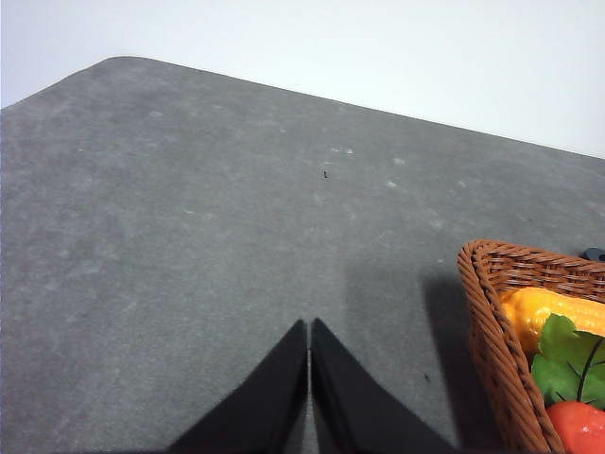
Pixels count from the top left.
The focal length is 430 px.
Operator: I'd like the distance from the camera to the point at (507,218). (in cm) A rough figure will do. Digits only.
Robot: 49
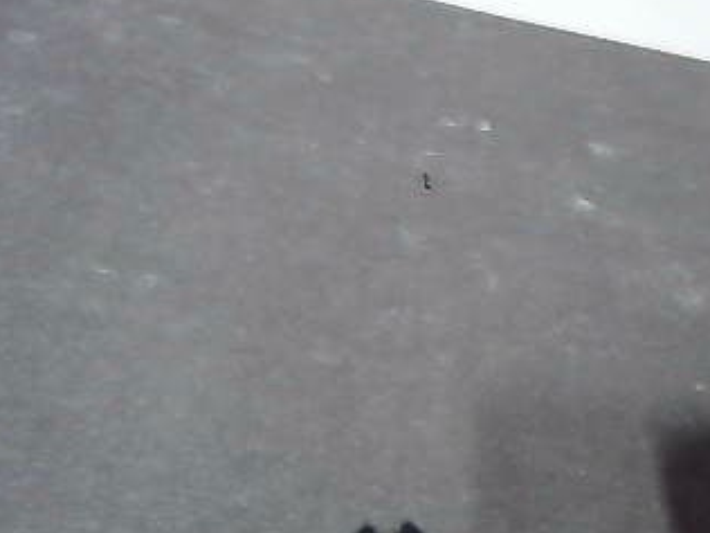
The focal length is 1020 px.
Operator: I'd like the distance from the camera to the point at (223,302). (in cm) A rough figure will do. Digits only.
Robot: 37
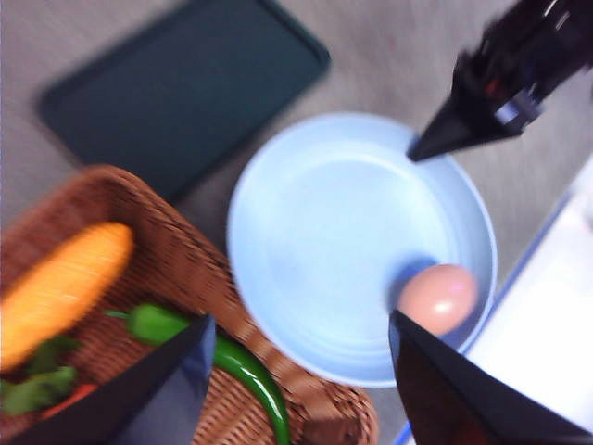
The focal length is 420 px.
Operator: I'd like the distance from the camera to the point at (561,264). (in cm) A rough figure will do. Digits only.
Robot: 43
